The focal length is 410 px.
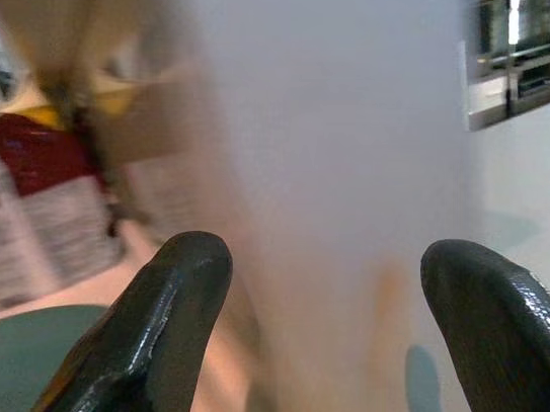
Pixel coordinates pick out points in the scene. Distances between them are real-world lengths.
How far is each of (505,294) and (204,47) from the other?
8.3 centimetres

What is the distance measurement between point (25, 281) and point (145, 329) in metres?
0.385

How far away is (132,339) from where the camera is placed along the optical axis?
6.3 centimetres

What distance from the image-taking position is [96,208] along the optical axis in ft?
1.335

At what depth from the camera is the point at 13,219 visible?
37.3cm

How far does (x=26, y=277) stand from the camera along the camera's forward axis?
38.4 centimetres

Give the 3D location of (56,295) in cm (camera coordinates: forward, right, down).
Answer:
(39.3, -20.4, 8.4)

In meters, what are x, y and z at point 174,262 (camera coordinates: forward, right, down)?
(0.081, -0.019, 0.011)

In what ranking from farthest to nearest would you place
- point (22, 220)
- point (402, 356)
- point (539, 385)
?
point (22, 220) → point (402, 356) → point (539, 385)

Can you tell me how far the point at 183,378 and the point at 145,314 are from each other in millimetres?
18

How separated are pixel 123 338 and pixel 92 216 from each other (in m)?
0.375

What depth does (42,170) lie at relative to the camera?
1.250 feet

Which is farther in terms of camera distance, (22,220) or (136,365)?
(22,220)

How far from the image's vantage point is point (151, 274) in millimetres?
77

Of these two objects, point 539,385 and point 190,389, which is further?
point 190,389

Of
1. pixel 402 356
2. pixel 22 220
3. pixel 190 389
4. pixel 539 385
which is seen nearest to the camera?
pixel 539 385

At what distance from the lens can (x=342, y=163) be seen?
120mm

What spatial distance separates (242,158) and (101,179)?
339 mm

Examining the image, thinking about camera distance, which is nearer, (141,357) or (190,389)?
(141,357)

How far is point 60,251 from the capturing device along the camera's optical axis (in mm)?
394

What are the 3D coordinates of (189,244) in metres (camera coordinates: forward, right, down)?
(0.089, -0.018, 0.008)

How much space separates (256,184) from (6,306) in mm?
371

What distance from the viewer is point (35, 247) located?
1.261 feet
